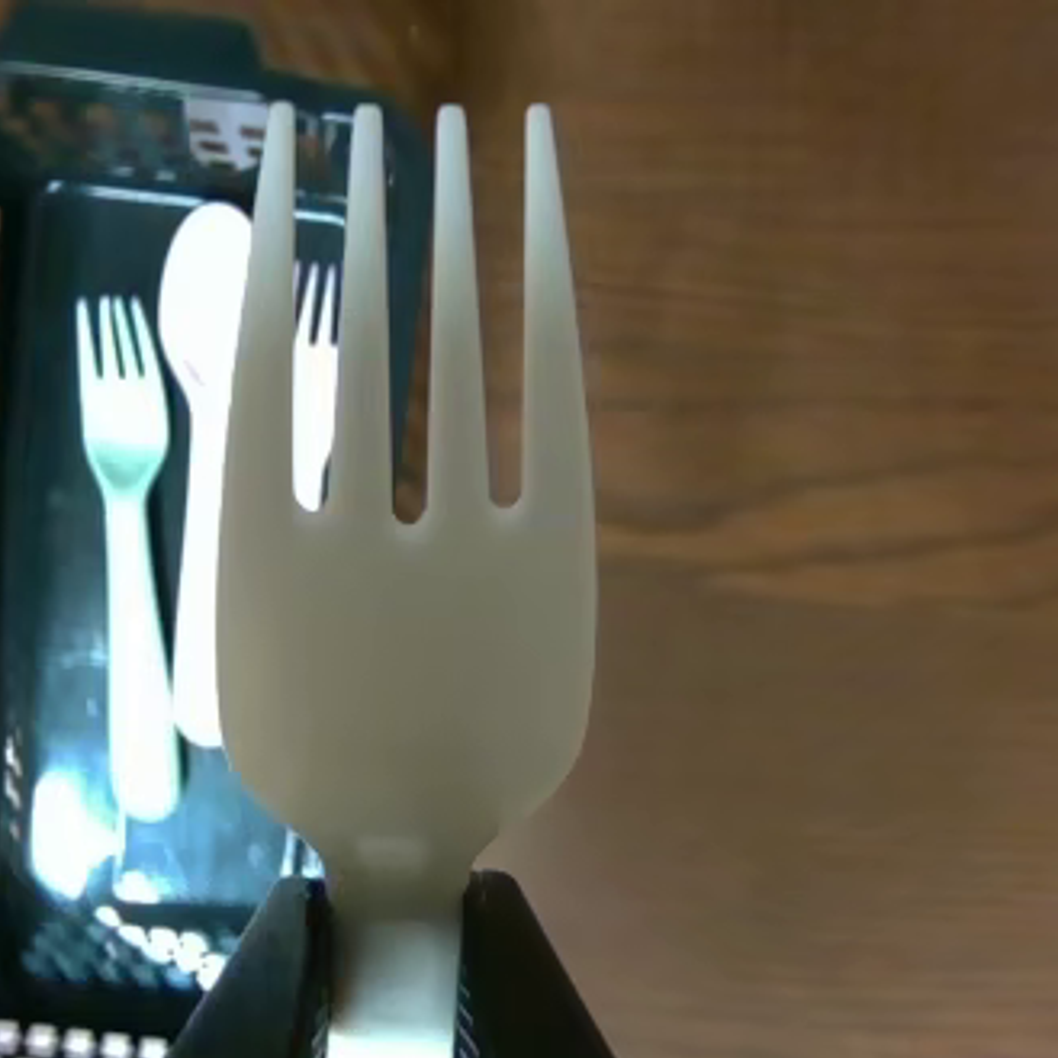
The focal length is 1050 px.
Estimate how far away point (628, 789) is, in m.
0.339
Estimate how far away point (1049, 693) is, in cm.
33.2
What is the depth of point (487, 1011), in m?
0.071
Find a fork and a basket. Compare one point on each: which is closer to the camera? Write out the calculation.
Fork: at (120, 381), depth ≈ 30.8 cm
Basket: at (43, 143), depth ≈ 26.4 cm
Comparison: 26.4 < 30.8
Closer to the camera: basket
